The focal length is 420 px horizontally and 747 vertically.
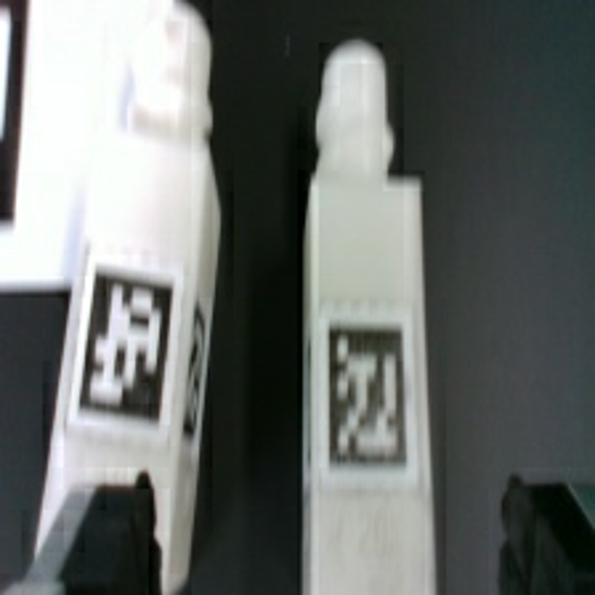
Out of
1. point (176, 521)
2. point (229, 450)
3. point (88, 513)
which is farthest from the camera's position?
point (229, 450)

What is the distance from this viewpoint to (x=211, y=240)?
0.131 metres

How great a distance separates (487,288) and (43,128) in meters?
0.156

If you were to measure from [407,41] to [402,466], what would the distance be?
0.306 feet

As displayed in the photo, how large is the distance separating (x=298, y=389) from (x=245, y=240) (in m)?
0.034

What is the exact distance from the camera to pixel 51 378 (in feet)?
0.445

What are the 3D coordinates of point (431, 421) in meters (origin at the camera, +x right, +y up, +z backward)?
(0.044, -0.024, -0.142)

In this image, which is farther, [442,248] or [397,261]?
[442,248]

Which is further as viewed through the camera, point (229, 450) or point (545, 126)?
point (545, 126)

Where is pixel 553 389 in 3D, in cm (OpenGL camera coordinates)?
(8.8, -1.9, -14.7)

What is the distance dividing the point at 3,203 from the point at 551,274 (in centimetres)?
18.8

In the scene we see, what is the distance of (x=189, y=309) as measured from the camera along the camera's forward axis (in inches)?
4.42

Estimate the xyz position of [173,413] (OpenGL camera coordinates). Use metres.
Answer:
(-0.033, -0.017, -0.108)

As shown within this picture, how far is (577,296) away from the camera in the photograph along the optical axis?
152 mm

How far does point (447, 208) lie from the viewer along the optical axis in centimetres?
15.2

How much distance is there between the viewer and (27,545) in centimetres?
12.8

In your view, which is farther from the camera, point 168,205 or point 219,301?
point 219,301

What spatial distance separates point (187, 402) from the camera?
0.374 feet

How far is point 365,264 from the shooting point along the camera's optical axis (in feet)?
0.388

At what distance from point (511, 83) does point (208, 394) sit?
0.128 m

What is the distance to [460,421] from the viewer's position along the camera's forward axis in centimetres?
14.2

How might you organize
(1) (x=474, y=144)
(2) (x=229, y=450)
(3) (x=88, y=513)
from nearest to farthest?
(3) (x=88, y=513), (2) (x=229, y=450), (1) (x=474, y=144)

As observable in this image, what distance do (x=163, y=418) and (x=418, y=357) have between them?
6.8cm
